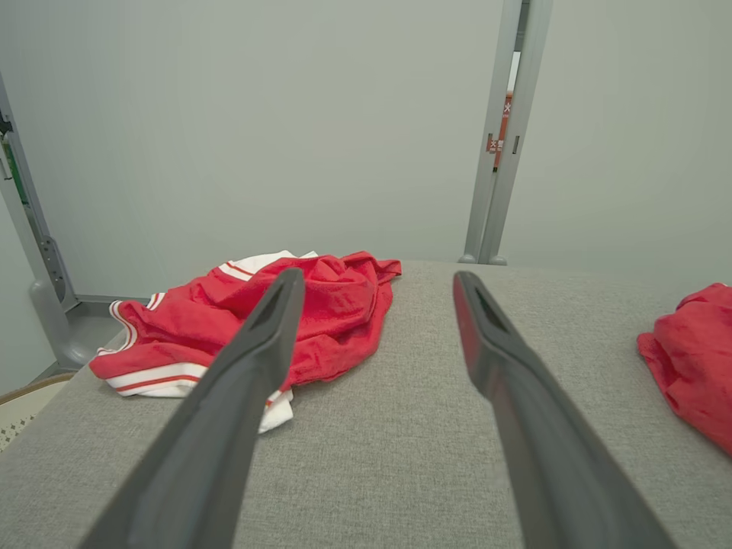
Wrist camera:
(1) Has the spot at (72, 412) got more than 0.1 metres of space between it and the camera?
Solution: Yes.
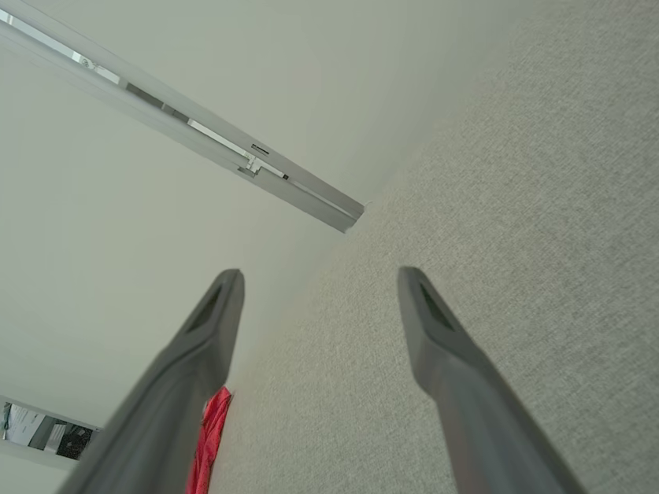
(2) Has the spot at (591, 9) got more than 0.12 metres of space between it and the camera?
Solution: Yes.
